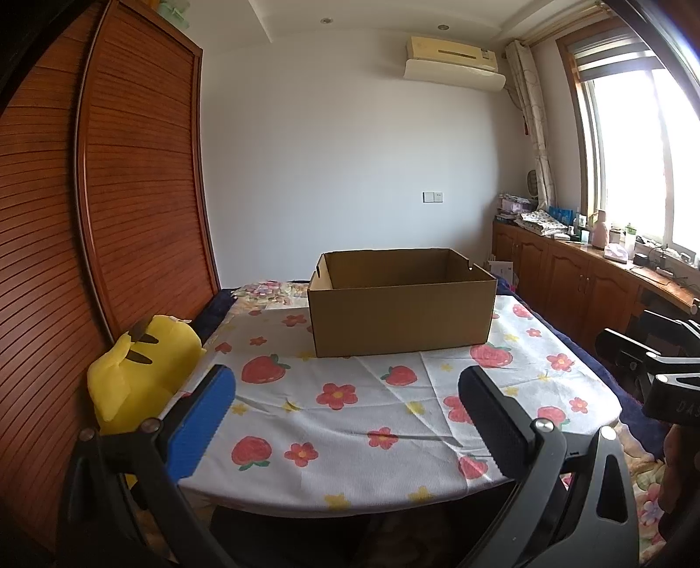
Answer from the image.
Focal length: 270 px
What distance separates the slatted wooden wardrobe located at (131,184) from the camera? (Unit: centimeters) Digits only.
59.3
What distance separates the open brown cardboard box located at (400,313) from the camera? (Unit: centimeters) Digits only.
39.9
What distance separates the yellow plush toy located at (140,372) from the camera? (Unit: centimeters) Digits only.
47.6
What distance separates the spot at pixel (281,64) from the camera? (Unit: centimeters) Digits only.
156.3
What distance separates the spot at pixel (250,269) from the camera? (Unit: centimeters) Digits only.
222.1
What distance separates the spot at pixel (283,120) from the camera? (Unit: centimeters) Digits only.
176.3
